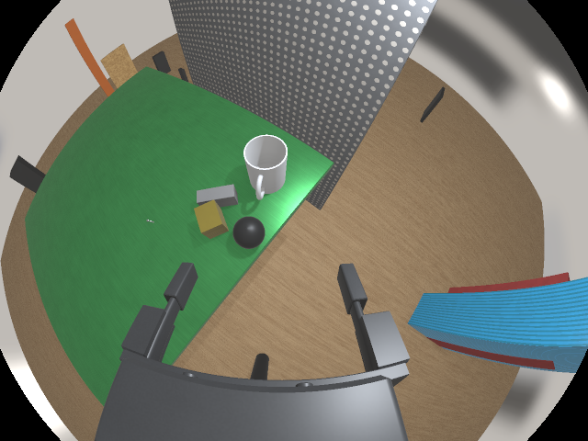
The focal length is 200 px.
Which is closest to the camera between the mug at (265, 157) and the ball at (248, 232)?
A. the mug B. the ball
B
Please report the distance between the lens and the point at (107, 235).
A. 47 mm B. 95 mm C. 392 mm D. 193 mm
C
Which of the point at (341, 130) and the block at (210, 220) is at the greater distance from the camera?
A. the point at (341, 130) B. the block at (210, 220)
A
closer to camera: the point at (91, 267) or the point at (174, 107)?
A. the point at (91, 267) B. the point at (174, 107)
A
So how far away from us is the point at (222, 368) in this picture?
A. 627 mm B. 375 mm C. 1752 mm D. 1048 mm
D
Find the depth of the point at (155, 208).
A. 815 mm B. 226 mm C. 429 mm D. 119 mm
C
